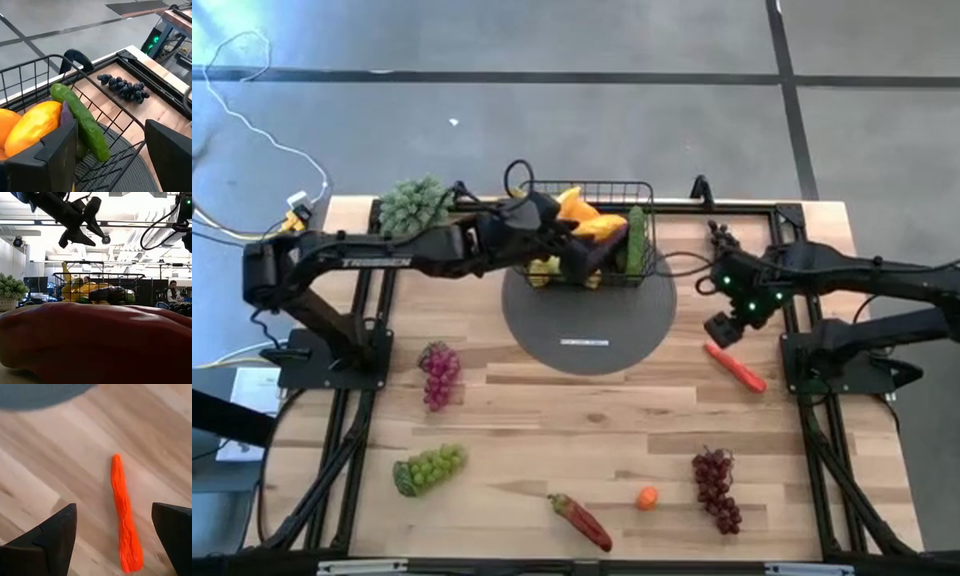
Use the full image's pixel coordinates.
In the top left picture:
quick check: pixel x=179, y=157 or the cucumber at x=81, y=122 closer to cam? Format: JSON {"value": "pixel x=179, y=157"}
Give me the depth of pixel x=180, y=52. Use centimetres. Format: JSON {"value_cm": 244.8}
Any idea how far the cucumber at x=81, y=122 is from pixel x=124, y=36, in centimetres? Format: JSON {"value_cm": 264.3}
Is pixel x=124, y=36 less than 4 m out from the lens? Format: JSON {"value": true}
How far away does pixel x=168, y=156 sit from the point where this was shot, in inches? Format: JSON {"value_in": 3.0}
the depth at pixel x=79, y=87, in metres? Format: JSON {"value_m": 0.462}
